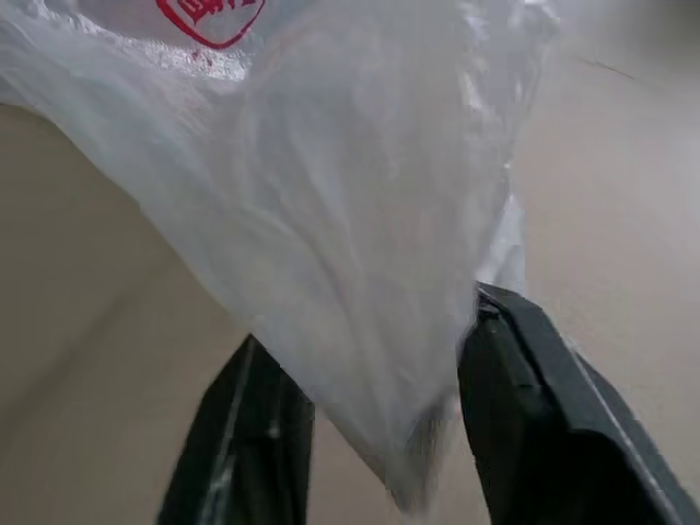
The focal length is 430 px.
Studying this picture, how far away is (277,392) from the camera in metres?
0.064

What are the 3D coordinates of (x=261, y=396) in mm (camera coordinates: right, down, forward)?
(-12, 20, 63)

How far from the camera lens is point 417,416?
2.78 inches

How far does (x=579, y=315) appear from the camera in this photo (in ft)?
0.510

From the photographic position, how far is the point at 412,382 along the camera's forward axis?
7.2 cm

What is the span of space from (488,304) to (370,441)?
0.098 feet

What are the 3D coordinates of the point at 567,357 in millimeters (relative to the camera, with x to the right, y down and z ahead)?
(34, 14, 64)

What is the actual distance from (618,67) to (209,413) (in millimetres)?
308

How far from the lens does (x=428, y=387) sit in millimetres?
72

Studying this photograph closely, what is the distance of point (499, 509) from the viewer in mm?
66

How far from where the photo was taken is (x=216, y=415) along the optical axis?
6.2 centimetres

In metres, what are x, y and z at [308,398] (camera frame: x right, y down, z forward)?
(-0.006, 0.021, 0.067)

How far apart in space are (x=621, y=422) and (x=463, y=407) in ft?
0.079

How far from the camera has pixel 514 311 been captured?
71 mm

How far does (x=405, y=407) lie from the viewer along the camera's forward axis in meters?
0.071
